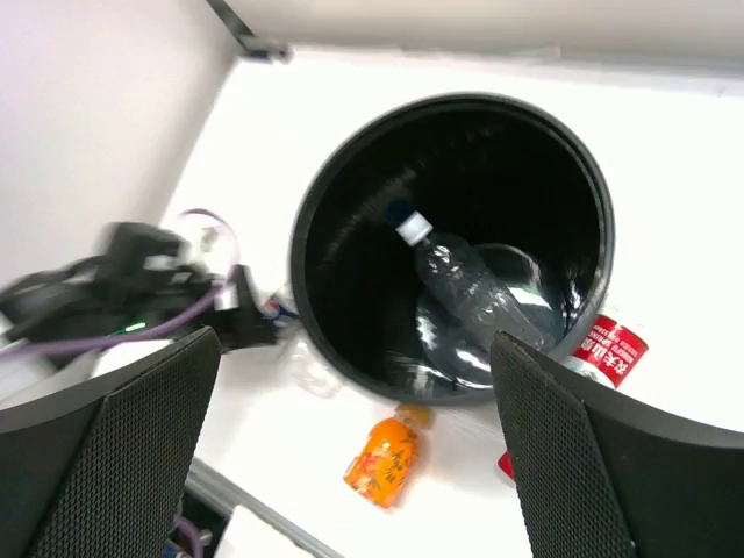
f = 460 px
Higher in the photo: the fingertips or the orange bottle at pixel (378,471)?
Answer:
The fingertips are higher in the photo.
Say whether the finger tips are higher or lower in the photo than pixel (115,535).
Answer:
The finger tips are higher in the photo.
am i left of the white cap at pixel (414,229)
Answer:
Yes
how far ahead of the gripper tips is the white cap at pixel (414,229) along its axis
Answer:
Close to 25.8 cm.
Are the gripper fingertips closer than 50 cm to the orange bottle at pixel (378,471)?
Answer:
Yes
